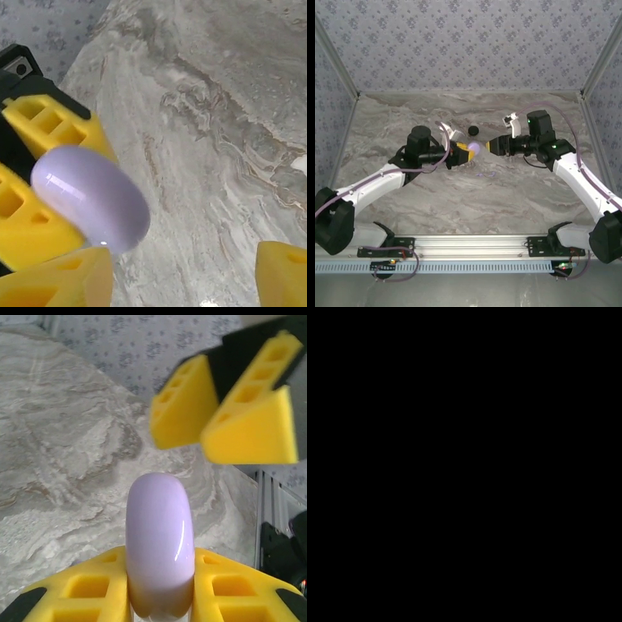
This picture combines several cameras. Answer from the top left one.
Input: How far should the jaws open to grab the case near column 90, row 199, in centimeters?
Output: The case near column 90, row 199: about 2.6 cm.
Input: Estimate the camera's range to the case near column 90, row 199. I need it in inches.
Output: Depth: 4.6 in.
